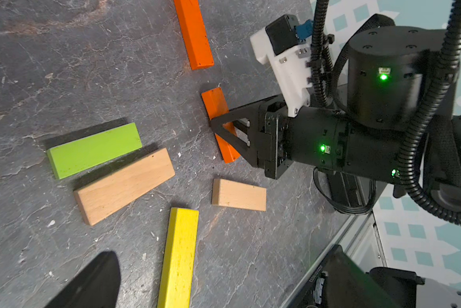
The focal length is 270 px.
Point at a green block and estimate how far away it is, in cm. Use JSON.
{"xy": [76, 156], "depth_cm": 21.8}
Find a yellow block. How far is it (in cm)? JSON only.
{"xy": [174, 300], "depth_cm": 25.2}
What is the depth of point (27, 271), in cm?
19.3
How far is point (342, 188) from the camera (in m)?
0.508
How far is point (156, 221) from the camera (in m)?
0.268
